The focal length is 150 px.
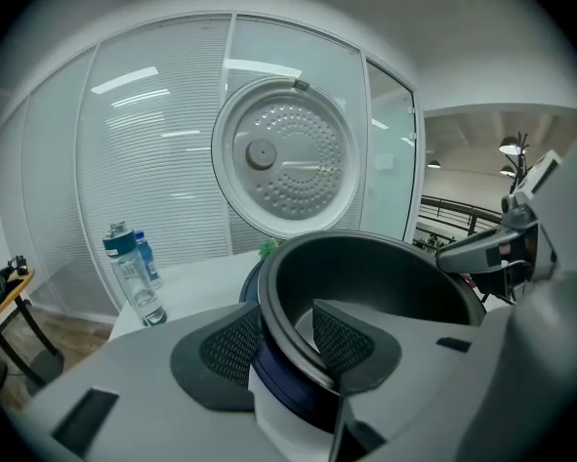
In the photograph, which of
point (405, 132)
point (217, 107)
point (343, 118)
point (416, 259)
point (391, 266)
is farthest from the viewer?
point (405, 132)

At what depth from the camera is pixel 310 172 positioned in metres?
0.24

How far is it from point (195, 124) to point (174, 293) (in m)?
0.84

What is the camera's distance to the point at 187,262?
0.85m

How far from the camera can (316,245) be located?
19.9cm

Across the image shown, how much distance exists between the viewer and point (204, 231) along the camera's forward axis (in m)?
0.83

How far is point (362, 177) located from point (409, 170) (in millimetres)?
924

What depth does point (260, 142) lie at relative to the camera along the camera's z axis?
7.25 inches

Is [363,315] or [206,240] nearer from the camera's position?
[363,315]

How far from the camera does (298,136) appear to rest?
21.3 centimetres

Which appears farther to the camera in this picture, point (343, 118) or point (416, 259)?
point (343, 118)

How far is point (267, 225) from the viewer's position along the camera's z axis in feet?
0.70

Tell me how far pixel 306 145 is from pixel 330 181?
0.08 metres

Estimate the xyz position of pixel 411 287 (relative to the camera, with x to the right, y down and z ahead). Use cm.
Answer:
(18.1, 8.4, 17.4)

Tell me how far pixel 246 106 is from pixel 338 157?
0.600ft

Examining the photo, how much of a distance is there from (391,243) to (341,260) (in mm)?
81

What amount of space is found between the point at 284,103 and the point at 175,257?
102.9 centimetres

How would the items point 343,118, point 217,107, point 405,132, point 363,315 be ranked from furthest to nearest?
point 405,132, point 217,107, point 343,118, point 363,315

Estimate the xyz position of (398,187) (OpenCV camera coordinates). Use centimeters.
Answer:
(128.3, -50.7, 145.1)

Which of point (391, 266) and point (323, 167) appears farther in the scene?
point (323, 167)

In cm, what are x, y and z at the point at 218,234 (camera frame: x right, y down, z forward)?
(-43.8, 2.5, 86.9)

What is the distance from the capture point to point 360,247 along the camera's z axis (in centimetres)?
21.4

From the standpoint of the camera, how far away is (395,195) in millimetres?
1502
